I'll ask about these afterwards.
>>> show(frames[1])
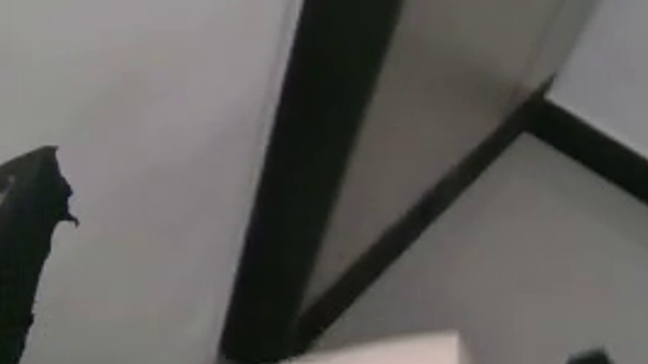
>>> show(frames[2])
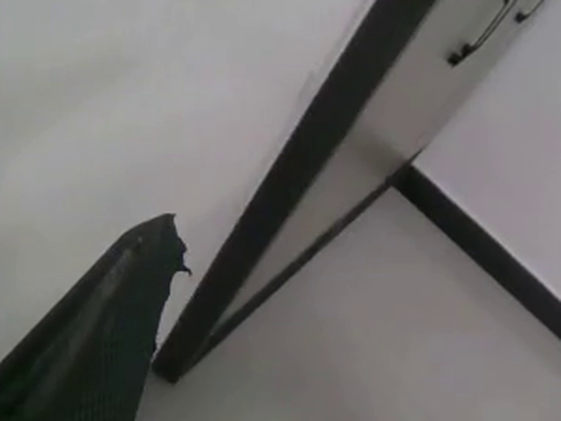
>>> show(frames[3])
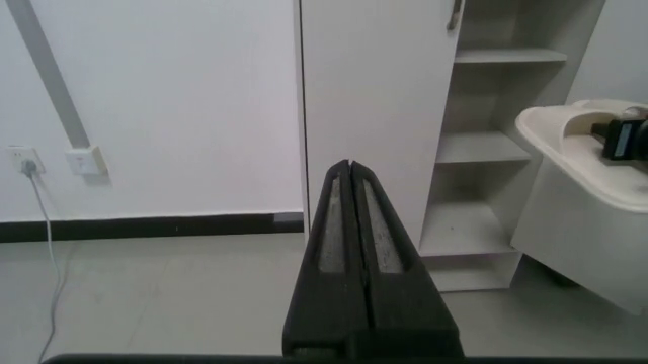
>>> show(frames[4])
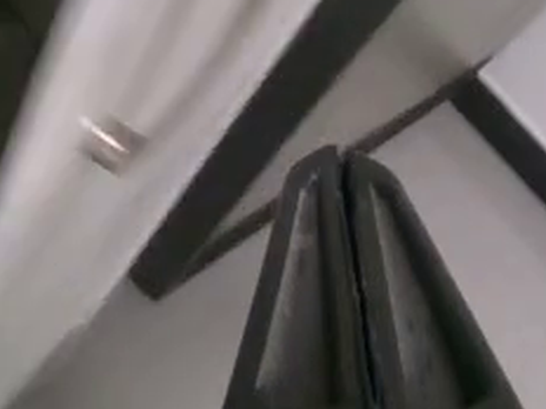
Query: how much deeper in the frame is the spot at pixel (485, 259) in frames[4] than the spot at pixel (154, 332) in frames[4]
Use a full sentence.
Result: The front-to-back separation from the spot at pixel (154, 332) in frames[4] back to the spot at pixel (485, 259) in frames[4] is 286mm.
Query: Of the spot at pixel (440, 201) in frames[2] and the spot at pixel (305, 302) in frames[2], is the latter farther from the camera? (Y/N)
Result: N
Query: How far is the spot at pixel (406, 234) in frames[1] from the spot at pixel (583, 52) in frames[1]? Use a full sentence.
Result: A string stretched from the spot at pixel (406, 234) in frames[1] to the spot at pixel (583, 52) in frames[1] would measure 488mm.
